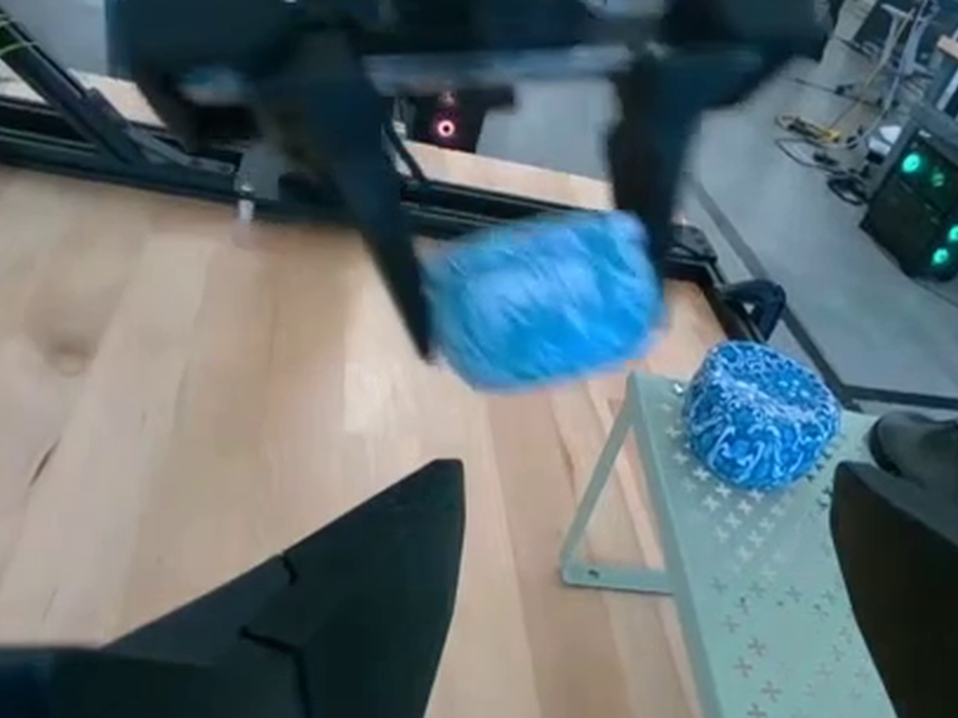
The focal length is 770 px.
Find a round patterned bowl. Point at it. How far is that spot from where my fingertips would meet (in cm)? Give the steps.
Where the fingertips would meet: pixel (659, 494), depth ≈ 10.9 cm
Round patterned bowl: pixel (759, 403), depth ≈ 30.3 cm
Forward = object depth − fingertip depth = 30.3 − 10.9 = 19.4 cm
Right of the fingertips ≈ 5.8 cm
Down from the fingertips ≈ -0.3 cm
Distance = √(forward² + right² + down²) = √(19.4² + 5.8² + (-0.3)²) = 20.3 cm
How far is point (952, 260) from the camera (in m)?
3.347
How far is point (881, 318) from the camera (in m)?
2.915
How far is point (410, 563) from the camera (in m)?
0.082
